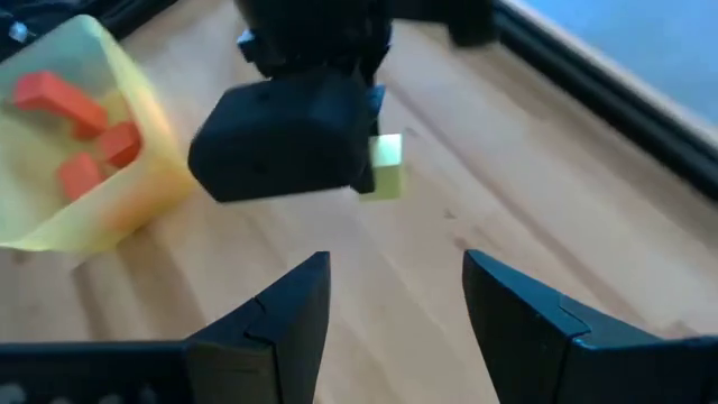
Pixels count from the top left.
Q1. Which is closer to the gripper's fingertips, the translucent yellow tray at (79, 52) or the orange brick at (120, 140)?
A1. the orange brick

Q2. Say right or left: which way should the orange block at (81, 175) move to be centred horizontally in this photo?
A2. right

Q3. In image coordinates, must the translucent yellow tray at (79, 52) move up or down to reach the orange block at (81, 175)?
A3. down

